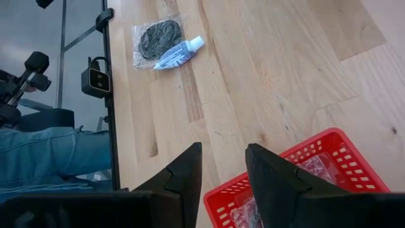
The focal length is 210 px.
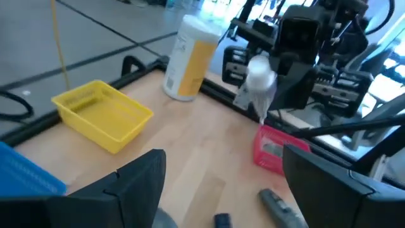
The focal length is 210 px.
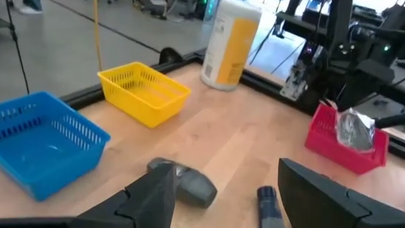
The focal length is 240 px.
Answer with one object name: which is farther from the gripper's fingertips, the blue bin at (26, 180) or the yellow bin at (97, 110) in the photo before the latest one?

yellow bin

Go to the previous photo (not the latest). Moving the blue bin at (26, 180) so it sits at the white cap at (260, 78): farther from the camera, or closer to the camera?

closer

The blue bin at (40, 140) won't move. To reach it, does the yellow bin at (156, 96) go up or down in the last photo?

down

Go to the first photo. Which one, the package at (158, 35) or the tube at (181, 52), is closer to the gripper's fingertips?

tube

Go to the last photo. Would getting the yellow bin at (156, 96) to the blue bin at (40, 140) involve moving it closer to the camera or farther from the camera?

closer

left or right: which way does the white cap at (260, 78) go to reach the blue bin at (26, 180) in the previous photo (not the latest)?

left

